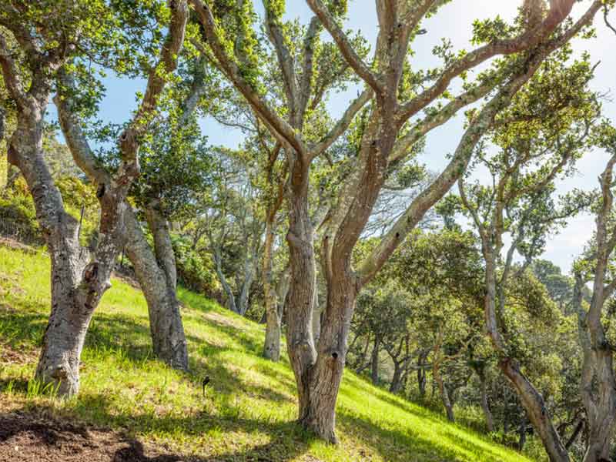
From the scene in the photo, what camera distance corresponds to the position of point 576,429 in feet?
74.6

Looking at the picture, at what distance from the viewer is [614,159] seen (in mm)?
10911

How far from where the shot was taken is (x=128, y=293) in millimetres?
14875

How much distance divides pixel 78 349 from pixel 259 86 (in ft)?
15.9

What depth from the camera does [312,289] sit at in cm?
679

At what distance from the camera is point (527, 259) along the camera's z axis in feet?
47.6

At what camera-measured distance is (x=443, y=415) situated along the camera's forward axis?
2232 centimetres

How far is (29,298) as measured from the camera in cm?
958

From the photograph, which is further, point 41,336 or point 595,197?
point 595,197

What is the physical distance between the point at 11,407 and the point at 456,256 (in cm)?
1440

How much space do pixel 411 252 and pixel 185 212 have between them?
34.1ft

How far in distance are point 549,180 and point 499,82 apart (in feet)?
24.6

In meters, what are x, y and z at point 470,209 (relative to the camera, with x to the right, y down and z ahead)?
(6.24, -0.81, 13.19)

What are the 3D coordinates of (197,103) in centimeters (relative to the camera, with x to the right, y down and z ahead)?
(-306, -355, 991)

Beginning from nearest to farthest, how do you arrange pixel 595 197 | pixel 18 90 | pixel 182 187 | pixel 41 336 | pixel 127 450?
pixel 127 450 → pixel 18 90 → pixel 41 336 → pixel 182 187 → pixel 595 197

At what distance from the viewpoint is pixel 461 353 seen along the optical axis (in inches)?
868

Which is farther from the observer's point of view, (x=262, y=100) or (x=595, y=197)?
(x=595, y=197)

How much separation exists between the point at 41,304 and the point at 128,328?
7.82ft

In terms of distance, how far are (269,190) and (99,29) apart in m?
7.49

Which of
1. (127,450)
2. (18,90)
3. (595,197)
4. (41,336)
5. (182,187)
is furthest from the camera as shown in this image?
(595,197)

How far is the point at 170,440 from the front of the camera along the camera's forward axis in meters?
4.65

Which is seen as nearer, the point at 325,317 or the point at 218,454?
the point at 218,454

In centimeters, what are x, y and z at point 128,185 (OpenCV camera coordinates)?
(-266, -67, 534)
